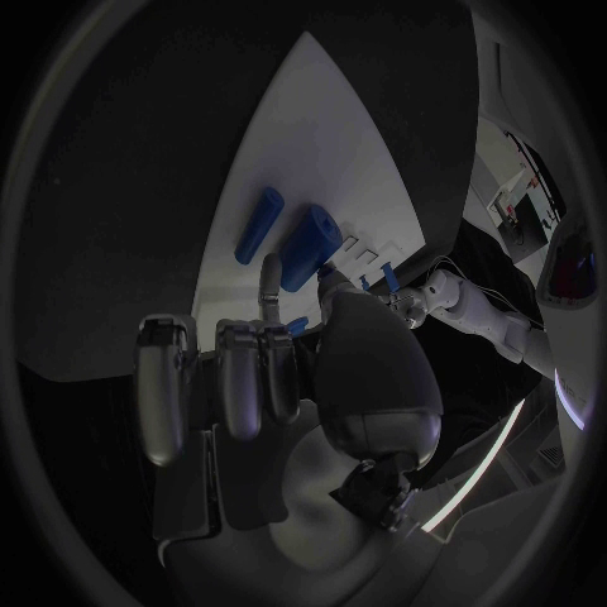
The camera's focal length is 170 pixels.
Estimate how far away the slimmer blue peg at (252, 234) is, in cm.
10.1
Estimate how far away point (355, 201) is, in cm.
12.4
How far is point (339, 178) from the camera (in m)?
0.101
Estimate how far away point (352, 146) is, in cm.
8.2
